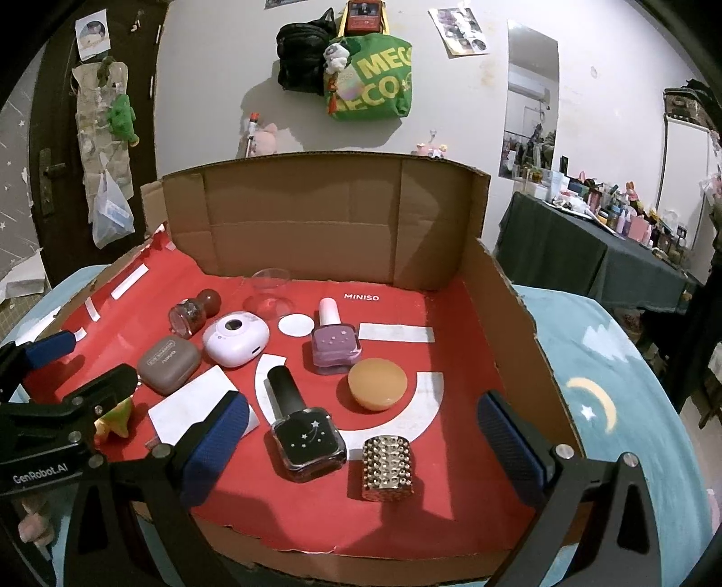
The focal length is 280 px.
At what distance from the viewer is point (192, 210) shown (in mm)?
261

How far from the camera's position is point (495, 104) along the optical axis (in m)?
0.852

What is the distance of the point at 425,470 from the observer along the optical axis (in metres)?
0.135

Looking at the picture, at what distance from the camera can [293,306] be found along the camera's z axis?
0.262 metres

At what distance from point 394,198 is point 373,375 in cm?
16.4

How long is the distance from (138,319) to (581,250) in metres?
1.023

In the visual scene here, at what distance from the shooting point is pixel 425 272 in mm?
278

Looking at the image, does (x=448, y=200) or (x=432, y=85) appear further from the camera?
(x=432, y=85)

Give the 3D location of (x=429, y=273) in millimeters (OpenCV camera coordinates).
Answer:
(70, -41, 279)

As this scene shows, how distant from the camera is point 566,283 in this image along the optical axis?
731 millimetres

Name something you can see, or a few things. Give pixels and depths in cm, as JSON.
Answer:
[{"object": "orange puck", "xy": [378, 383], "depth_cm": 16.9}, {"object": "purple polish bottle", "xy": [336, 346], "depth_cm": 19.3}, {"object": "studded gold cylinder", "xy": [388, 468], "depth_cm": 11.7}, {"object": "black nail polish bottle", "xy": [307, 434], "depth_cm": 13.2}, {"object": "shallow cardboard box", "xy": [316, 217], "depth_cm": 26.1}, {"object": "cluttered dark table", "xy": [587, 253], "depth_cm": 61.6}]

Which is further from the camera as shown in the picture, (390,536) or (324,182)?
(324,182)

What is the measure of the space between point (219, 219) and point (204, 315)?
4.59 inches

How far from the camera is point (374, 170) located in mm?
229

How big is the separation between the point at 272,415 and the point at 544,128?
149.1cm

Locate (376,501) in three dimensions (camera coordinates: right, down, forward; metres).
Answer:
(0.007, 0.098, 0.120)

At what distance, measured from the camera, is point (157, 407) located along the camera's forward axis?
0.125m

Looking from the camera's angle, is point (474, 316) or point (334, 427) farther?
point (474, 316)
